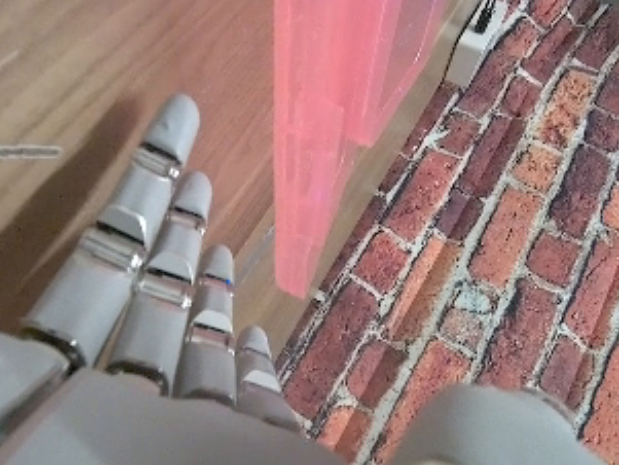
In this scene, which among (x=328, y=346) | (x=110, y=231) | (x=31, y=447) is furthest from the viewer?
(x=328, y=346)

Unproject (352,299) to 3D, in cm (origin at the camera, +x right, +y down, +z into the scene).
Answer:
(5.7, 8.8, 63.4)

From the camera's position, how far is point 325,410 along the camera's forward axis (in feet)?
1.815

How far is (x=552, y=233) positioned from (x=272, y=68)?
60.8 cm

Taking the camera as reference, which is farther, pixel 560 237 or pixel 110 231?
pixel 560 237

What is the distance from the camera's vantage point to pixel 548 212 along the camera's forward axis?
2.430 feet

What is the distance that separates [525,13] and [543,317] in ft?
2.047

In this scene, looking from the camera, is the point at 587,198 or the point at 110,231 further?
the point at 587,198

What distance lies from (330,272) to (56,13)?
54.7 centimetres

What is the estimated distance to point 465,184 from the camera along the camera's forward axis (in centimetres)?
77.5

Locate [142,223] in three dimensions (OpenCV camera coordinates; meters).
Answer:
(-0.041, -0.002, 0.109)

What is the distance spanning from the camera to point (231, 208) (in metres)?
0.269

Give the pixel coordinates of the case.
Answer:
(340,48)

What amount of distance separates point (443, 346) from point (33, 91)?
1.878 feet

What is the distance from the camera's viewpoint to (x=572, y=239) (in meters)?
0.714

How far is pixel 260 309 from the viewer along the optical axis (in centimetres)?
41.0

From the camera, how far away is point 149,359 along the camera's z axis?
9.6cm

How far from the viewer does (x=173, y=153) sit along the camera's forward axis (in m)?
0.129
